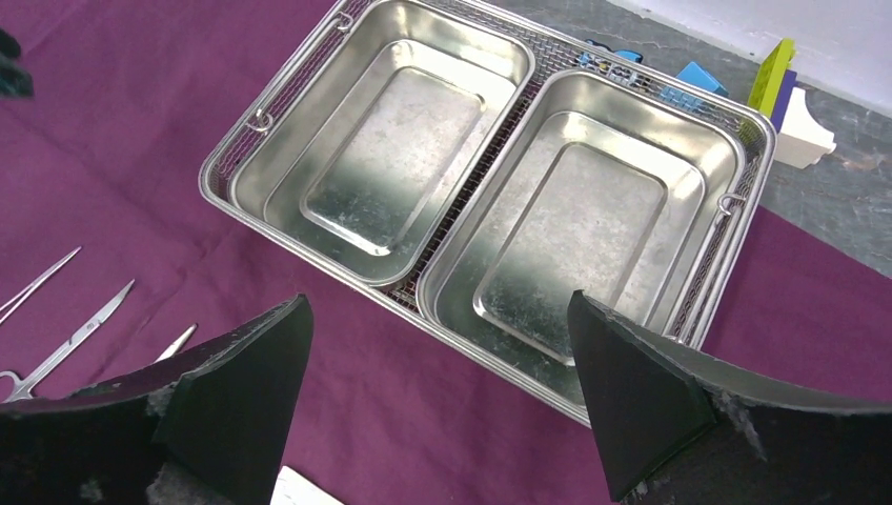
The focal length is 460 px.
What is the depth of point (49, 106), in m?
0.437
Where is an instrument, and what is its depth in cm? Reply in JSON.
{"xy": [23, 386], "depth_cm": 34.4}
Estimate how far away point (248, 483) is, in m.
0.101
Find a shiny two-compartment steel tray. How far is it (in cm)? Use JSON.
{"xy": [379, 165], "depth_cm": 38.8}
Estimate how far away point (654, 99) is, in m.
0.347
